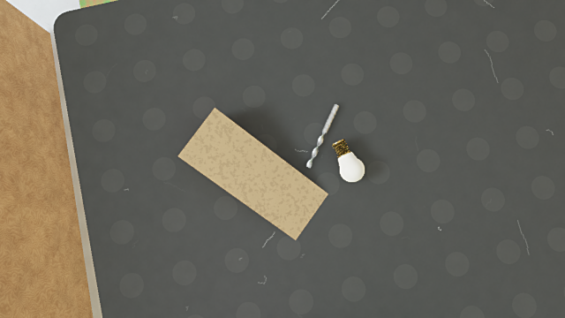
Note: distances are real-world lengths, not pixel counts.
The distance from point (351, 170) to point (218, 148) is 10.2 cm.
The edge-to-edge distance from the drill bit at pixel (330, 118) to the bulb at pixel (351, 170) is 0.9 cm.
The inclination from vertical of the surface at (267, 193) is 74 deg.
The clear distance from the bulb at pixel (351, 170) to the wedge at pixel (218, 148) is 1.8 cm.
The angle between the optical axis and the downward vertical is 7 deg.
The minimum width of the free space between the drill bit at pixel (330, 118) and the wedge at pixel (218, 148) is 0.7 cm.
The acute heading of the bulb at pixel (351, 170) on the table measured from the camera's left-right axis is 64 deg.
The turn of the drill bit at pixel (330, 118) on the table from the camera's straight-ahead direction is 25 deg.
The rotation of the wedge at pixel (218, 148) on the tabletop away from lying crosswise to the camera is 36 deg.
